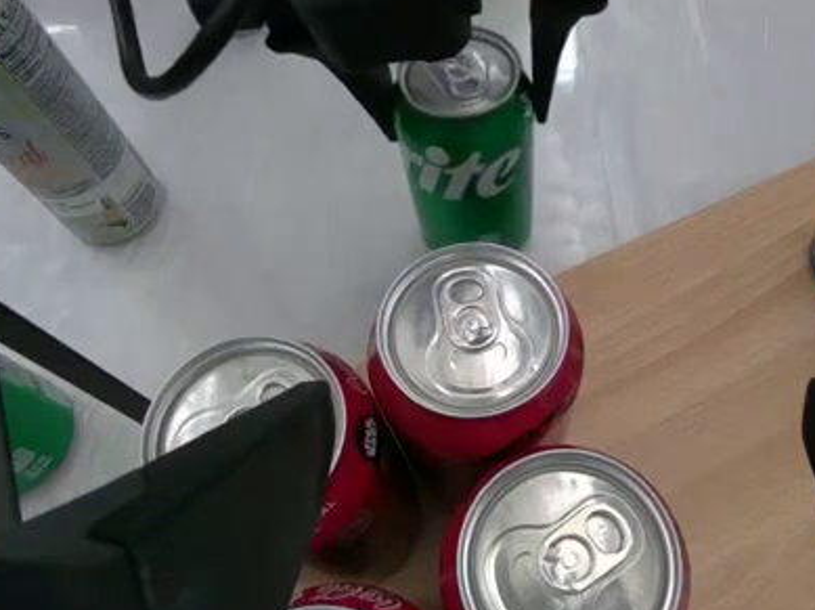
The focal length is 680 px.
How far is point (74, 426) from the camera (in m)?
0.34
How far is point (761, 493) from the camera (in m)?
0.29
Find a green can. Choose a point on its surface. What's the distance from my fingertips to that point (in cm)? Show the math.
Where the fingertips would meet: pixel (574, 423), depth ≈ 10.9 cm
Green can: pixel (466, 143), depth ≈ 28.9 cm
Ahead = object depth - fingertip depth = 28.9 - 10.9 = 18.0 cm
Right of the fingertips ≈ -2.8 cm
Down from the fingertips ≈ -8.8 cm
Total distance = √(ahead² + right² + down²) = √(18.0² + (-2.8)² + (-8.8)²) = 20.2 cm
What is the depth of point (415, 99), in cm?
28.6
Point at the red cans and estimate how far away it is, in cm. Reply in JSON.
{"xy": [474, 369], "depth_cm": 18.7}
